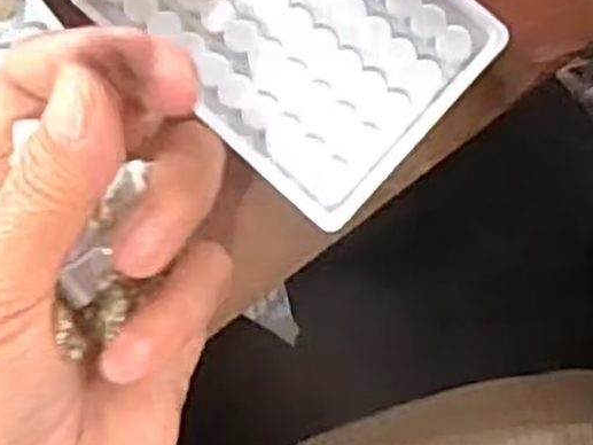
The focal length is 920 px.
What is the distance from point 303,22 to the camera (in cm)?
32.5

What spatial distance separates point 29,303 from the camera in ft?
0.71

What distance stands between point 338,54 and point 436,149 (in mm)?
48

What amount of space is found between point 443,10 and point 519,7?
28 mm

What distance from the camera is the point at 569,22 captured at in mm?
327

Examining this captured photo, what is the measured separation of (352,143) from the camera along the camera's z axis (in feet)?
1.07

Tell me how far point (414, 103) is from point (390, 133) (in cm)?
1.4

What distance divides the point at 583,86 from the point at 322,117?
2.590 feet

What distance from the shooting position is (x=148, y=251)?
230 millimetres

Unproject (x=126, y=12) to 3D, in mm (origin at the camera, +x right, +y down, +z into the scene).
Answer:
(-62, -77, 328)

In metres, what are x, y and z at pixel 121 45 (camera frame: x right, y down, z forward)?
(-0.041, -0.042, 0.211)

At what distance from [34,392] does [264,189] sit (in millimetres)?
127

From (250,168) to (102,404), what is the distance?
0.359ft

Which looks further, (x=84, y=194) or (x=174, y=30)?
(x=174, y=30)

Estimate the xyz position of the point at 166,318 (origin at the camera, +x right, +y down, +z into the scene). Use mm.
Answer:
(-33, 24, 234)

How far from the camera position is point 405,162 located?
324 millimetres

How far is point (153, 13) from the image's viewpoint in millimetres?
325

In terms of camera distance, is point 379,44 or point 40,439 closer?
point 40,439

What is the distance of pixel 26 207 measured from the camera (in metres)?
0.21

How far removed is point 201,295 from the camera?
242mm
